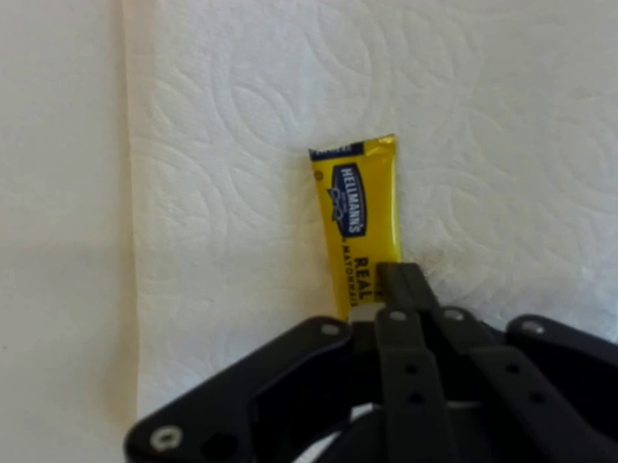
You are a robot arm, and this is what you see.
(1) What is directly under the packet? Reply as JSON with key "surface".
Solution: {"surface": "white paper towel"}
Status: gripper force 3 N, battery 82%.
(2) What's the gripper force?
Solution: 3 N
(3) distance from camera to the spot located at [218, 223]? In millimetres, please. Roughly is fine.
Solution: Approximately 176 mm.
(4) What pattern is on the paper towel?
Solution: It has an embossed pattern of curved, circular lines.
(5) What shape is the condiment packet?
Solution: It is a narrow, elongated rectangle.
